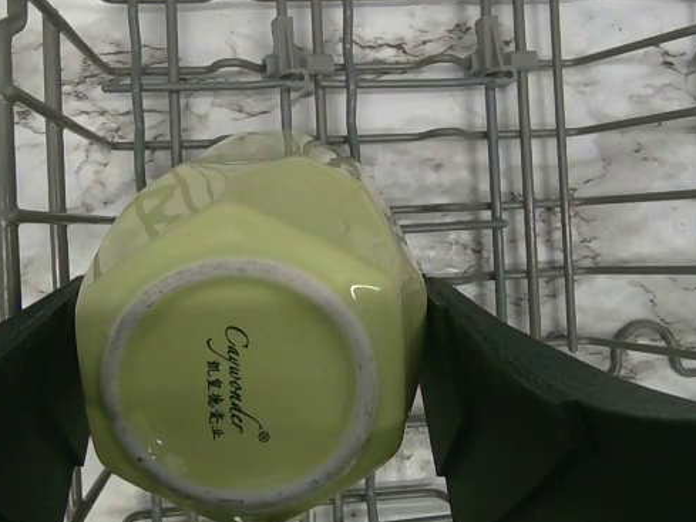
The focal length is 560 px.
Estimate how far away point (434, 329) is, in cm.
12.5
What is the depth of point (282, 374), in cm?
10.1
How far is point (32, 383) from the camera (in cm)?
10.1
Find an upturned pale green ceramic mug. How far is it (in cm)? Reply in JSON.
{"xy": [254, 228], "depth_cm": 10.0}
